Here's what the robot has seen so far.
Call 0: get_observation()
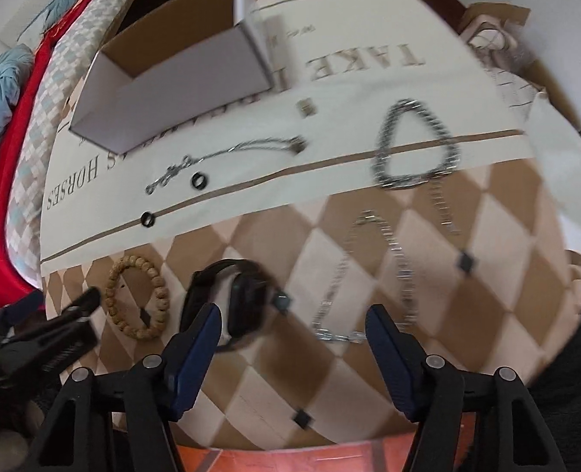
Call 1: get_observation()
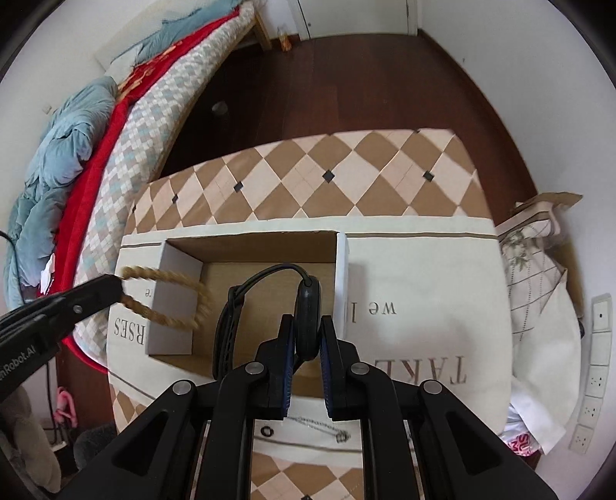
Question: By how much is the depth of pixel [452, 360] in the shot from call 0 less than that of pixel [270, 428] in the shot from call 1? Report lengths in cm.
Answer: 6.7

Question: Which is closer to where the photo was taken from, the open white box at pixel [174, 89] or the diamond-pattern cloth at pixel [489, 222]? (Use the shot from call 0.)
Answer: diamond-pattern cloth

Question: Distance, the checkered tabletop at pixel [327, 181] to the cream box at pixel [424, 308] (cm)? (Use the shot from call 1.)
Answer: 17.5

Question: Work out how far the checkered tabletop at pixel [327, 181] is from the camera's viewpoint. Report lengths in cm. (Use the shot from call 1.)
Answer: 26.6

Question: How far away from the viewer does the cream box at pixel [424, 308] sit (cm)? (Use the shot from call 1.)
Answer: 20.4

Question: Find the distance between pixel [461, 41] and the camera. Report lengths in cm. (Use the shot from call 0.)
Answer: 16.0

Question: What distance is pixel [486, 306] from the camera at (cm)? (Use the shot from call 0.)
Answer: 13.2

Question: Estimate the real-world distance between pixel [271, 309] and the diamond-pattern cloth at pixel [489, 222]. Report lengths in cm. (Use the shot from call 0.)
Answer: 15.6

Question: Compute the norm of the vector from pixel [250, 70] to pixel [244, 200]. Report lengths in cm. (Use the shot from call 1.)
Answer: 159.0

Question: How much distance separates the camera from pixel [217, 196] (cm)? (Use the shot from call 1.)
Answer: 30.1

